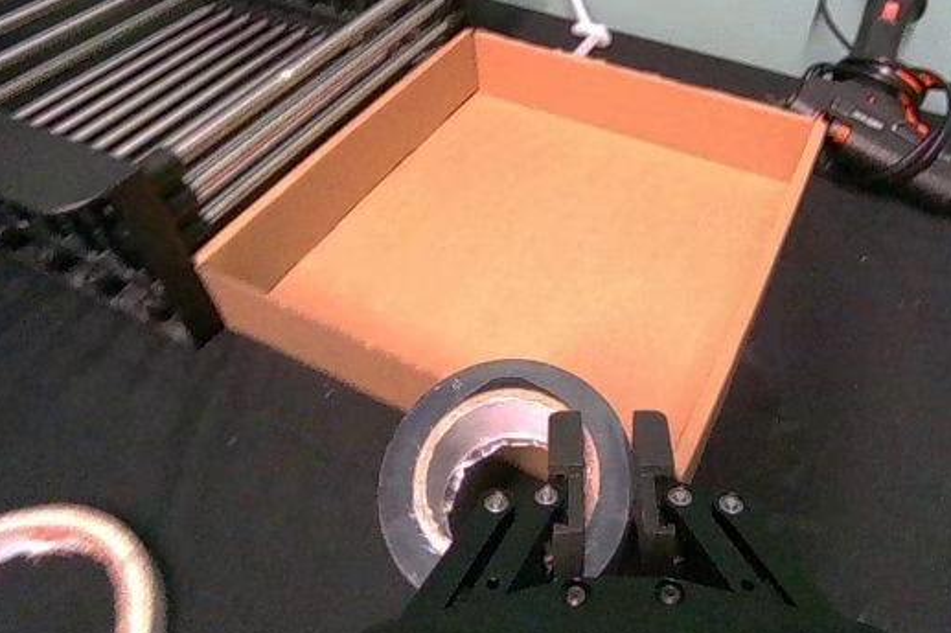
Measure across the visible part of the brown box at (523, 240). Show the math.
Real span ≈ 20.1 cm
Edge pixels: (286, 178), (756, 302)
Span in the image = √((756 − 286)² + (302 − 178)²) = 486 px
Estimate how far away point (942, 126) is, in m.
0.331
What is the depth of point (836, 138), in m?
0.357
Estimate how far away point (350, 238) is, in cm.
33.7
